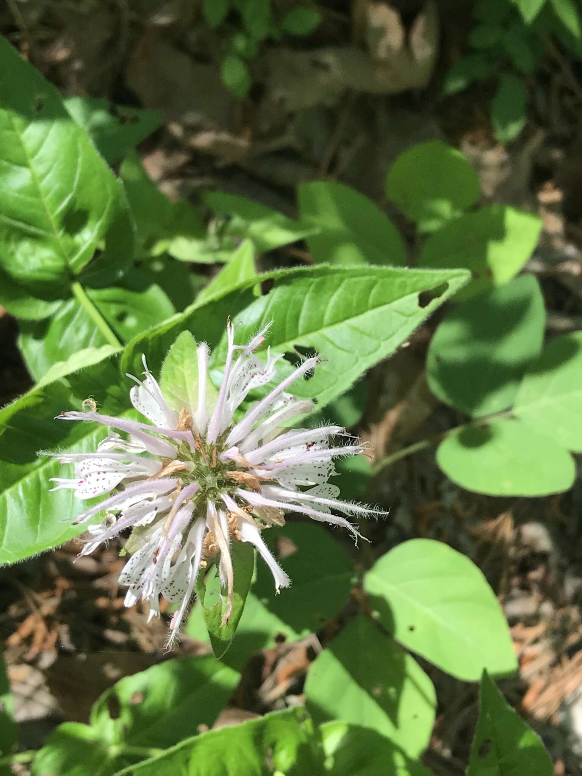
> Sanity check: how long is the shaded leaf @ (506, 460) really, in centimetres? Just the number.
3.3
> width check, the leaf with hole @ (441, 608) vs 5 cm: is it wider
no
> To pick up the wilted flower part, how wide is it across, in centimetres? Just the number.
5.0
> How wide must the gripper open to fit around the shaded leaf @ (506, 460), in centimetres? Just the number.
1.8
